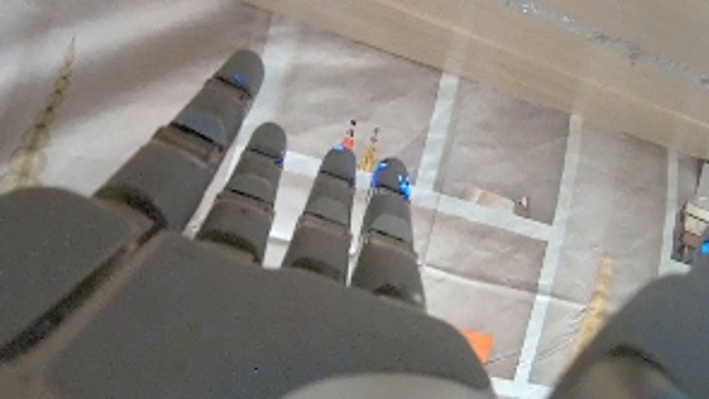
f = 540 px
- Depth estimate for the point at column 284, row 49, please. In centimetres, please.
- 47.5cm
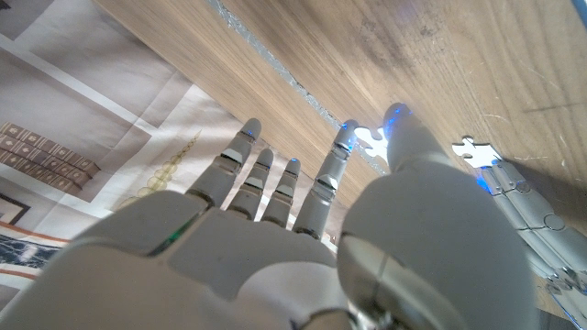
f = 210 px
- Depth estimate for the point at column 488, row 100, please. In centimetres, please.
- 15.9cm
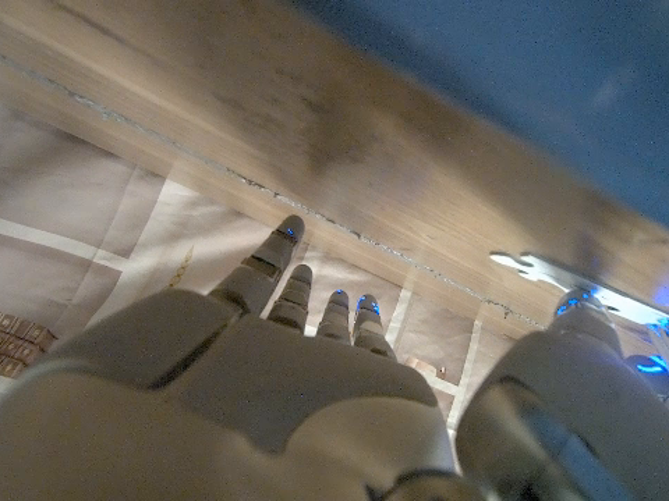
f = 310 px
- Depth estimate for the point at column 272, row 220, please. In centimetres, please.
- 41.2cm
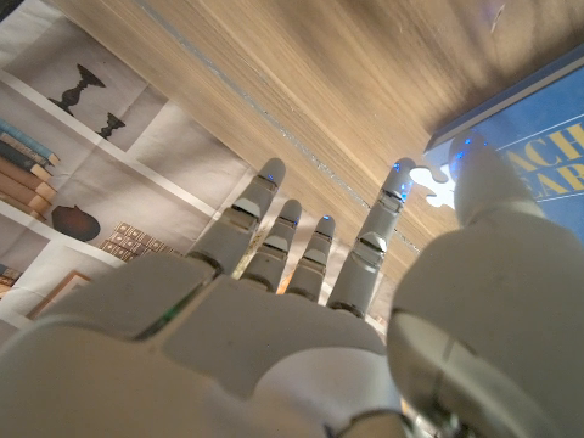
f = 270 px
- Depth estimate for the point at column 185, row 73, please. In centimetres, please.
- 42.0cm
